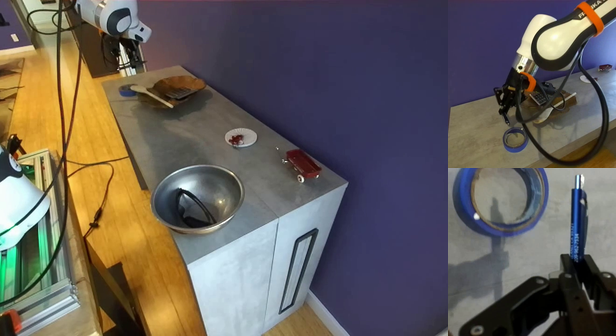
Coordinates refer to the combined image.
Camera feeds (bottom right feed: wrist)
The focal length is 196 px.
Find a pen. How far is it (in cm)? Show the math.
Position in the image: (575, 216)
Opposite edges: (578, 262), (580, 174)
Size in pixels = √((580 − 578)² + (262 − 174)²) = 88 px
Physical size ≈ 6.6 cm
Depth = focal length × physical size / size in pixels = 196 × 6.6 / 88 = 14.7 cm
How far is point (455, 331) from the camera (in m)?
0.24
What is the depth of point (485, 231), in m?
0.23
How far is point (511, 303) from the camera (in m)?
0.10
